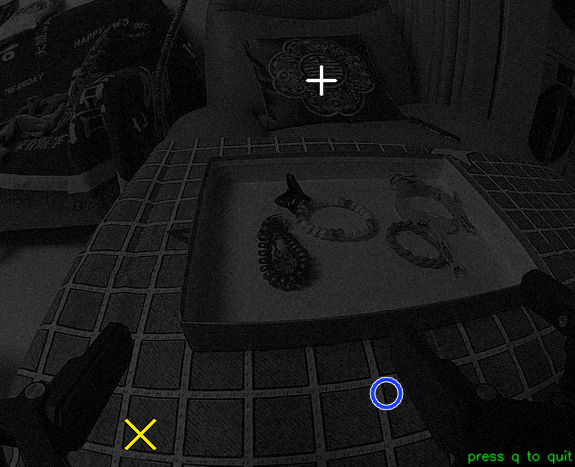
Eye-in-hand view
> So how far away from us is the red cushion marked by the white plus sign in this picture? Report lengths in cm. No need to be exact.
Depth: 79 centimetres.
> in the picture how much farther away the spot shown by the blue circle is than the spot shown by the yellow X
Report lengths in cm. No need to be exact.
3 centimetres more distance.
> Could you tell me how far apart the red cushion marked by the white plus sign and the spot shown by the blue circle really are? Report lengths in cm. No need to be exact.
roughly 81 centimetres
